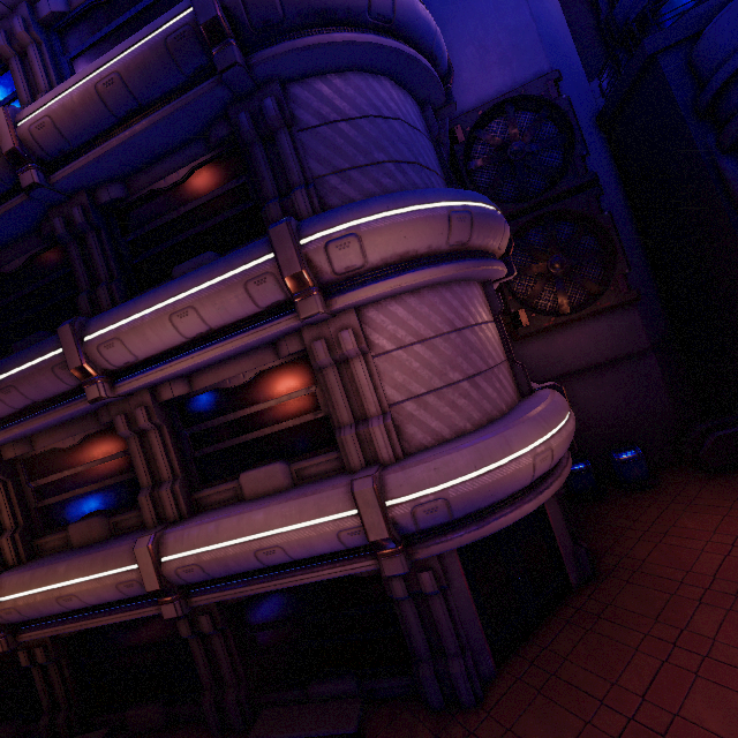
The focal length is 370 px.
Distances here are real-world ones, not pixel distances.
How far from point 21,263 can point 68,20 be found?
5.82 meters

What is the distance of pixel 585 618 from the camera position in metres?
7.83

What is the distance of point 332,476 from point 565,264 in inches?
432

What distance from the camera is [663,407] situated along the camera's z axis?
13.1 meters

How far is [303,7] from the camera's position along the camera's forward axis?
6629 millimetres

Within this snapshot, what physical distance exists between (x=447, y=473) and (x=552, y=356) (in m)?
9.76

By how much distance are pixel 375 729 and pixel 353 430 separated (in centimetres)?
561

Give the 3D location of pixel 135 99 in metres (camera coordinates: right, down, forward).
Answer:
(-4.58, -5.28, 7.24)

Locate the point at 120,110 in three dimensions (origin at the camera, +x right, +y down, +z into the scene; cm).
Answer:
(-494, -515, 734)

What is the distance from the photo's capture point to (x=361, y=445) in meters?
7.08

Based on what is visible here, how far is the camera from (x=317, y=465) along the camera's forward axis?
24.9ft

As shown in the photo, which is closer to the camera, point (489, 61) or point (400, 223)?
point (400, 223)

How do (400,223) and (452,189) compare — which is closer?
(400,223)

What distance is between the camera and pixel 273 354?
7789 millimetres

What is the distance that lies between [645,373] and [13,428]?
18723mm

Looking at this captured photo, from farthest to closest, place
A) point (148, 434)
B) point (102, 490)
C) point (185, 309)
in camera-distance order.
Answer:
point (102, 490)
point (148, 434)
point (185, 309)

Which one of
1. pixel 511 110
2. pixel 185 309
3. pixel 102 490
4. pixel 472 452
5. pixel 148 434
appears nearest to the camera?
pixel 472 452

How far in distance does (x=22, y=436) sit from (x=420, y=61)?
12.8m

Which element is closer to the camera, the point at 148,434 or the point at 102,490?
the point at 148,434

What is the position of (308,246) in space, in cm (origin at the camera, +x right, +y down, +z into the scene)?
(-104, -210, 631)

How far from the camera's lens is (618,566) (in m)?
9.02

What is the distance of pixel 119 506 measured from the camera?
9094mm

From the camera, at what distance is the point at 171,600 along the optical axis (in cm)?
738
